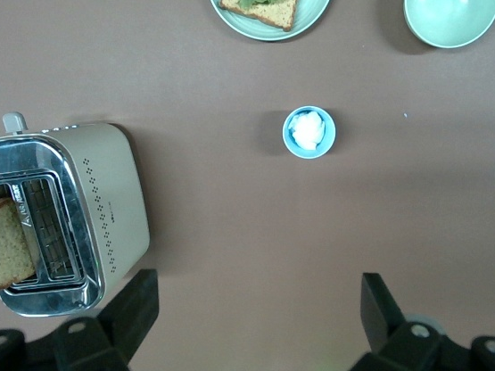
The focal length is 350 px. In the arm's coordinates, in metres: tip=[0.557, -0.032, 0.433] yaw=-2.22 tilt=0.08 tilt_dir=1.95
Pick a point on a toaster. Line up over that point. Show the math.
Toaster: at (70, 177)
Spot straight below the gripper: (286, 157)
Offset right in the picture ≈ -0.267 m
Offset up in the picture ≈ 0.006 m, ignoring height (the point only appears below the landing spot because of the viewpoint)
Picture right, in the arm's axes = (cos(yaw), sin(yaw)) = (cos(-2.22), sin(-2.22)) = (-0.605, -0.797)
Picture up, in the arm's axes = (-sin(yaw), cos(yaw)) = (0.797, -0.605)
Move = offset right × picture right + offset up × picture up = -0.267 × (-0.605, -0.797) + 0.006 × (0.797, -0.605) = (0.166, 0.209) m
Goal = tip + move = (0.557, -0.032) + (0.166, 0.209) = (0.723, 0.177) m
Distance to move = √(0.166² + 0.209²) = 0.267 m
Lined up before moving (within 0.02 m)? 0.267 ≥ 0.02, so no
